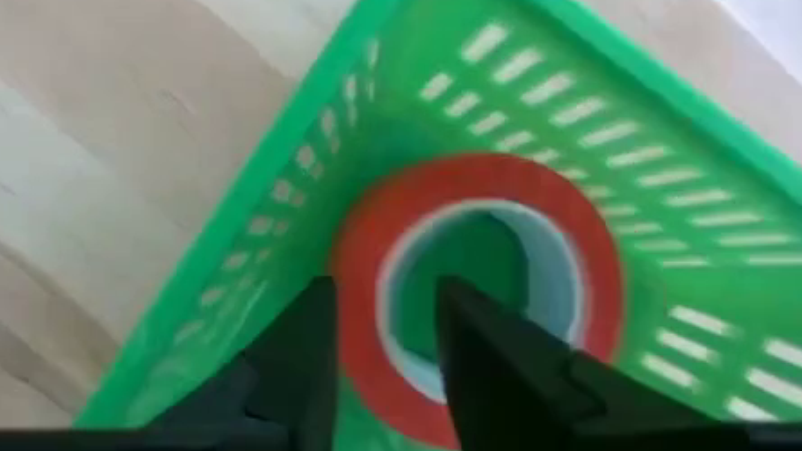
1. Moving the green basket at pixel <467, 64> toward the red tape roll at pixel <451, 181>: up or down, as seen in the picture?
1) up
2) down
2)
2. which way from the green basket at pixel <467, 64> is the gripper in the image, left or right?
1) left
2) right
1)
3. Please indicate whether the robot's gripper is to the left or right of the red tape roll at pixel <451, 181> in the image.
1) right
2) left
2)
